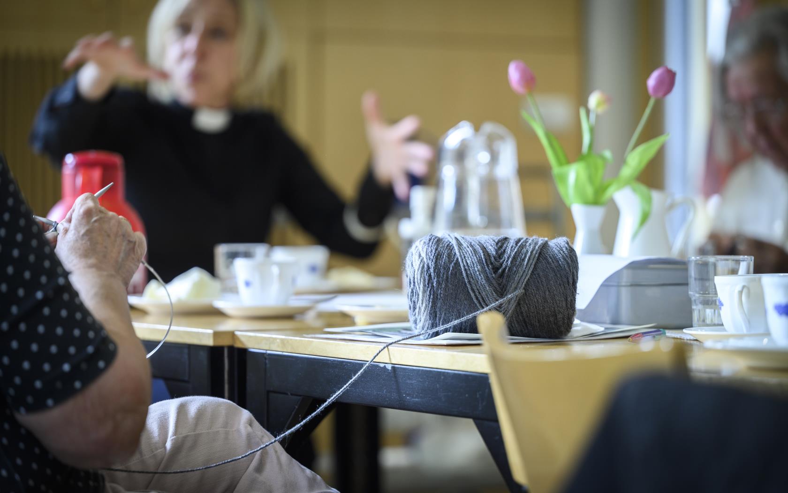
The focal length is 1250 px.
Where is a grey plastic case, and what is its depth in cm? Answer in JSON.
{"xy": [643, 296], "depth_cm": 134.9}
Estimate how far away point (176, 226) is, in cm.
235.1
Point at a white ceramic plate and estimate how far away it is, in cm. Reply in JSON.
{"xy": [347, 286], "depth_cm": 204.0}
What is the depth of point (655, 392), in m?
0.890
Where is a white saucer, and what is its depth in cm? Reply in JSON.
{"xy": [261, 309], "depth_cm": 148.5}
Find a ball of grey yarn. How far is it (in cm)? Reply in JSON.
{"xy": [490, 281], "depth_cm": 122.8}
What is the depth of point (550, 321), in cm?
123.9
